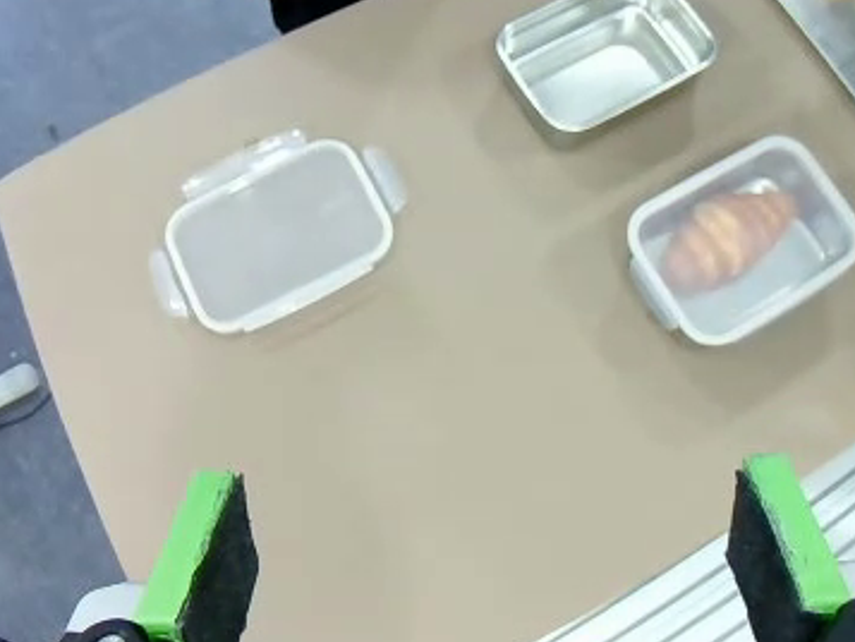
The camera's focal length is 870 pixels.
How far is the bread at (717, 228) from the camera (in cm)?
76.3
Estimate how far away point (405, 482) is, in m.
0.68
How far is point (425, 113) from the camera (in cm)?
79.5
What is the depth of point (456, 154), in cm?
78.2
